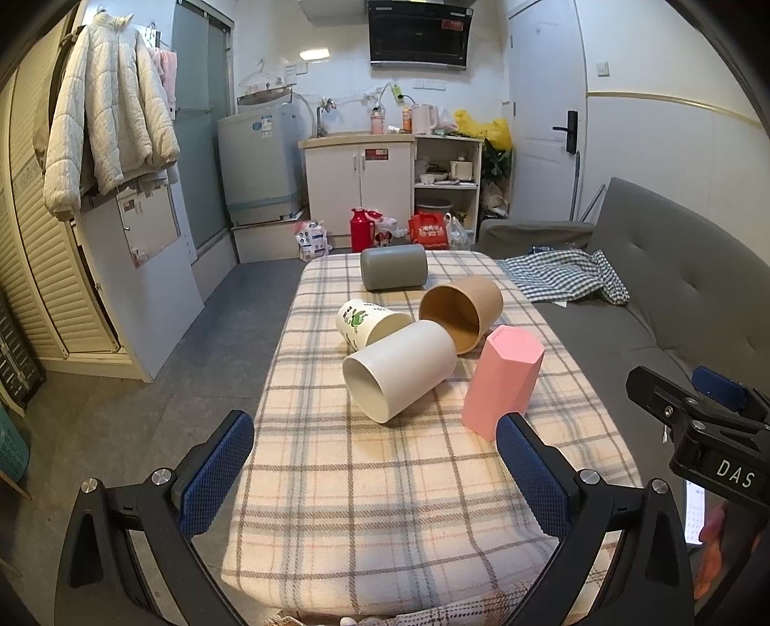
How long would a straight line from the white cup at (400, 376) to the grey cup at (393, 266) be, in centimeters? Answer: It's about 24.7 cm.
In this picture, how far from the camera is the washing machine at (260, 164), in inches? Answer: Estimated at 62.8 in.
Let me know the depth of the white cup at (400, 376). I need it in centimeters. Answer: The depth is 25.7 cm.
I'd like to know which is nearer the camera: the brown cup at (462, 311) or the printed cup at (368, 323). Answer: Going with the printed cup.
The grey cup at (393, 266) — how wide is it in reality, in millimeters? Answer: About 75 mm, judging by the image.
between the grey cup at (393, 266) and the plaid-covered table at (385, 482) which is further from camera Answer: The grey cup is the more distant one.
